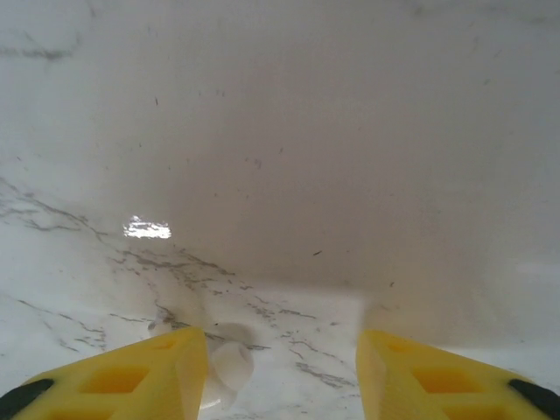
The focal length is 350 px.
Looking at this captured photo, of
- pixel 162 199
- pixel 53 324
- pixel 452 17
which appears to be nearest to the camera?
pixel 452 17

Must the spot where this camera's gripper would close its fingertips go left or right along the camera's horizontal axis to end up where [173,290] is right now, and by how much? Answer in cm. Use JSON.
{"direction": "left", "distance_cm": 3.0}

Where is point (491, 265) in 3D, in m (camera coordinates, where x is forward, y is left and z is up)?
(0.082, -0.051, -0.013)

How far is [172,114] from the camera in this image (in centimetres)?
7.4

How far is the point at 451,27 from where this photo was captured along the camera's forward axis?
0.204 feet

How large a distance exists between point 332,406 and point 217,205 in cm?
7.6

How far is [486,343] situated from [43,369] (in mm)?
138

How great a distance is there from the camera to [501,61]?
64 millimetres

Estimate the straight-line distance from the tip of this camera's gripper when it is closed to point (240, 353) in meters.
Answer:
0.014

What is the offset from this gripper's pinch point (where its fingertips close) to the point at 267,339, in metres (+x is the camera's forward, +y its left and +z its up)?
(0.006, 0.004, -0.001)

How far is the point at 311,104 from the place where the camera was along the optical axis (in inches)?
2.76

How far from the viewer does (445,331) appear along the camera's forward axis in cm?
9.2

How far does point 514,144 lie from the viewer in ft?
0.230

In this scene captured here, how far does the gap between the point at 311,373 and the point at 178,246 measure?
0.055 meters

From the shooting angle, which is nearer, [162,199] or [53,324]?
[162,199]

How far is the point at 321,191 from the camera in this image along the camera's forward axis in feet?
0.256

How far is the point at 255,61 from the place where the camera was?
0.068 m

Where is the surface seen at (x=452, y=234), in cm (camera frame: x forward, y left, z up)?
(8.0, -4.0, -0.5)

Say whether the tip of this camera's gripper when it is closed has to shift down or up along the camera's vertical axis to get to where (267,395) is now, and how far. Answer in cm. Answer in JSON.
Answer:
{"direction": "down", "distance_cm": 2.3}

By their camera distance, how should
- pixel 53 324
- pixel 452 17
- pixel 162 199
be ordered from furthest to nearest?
pixel 53 324, pixel 162 199, pixel 452 17

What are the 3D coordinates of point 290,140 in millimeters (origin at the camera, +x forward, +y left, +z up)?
(74, -2, 15)

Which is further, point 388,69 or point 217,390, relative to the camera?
point 217,390

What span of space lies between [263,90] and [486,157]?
4.8cm

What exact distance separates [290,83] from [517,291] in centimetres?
7.5

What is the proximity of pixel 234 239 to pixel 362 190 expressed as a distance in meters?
0.033

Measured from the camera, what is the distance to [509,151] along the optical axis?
71mm
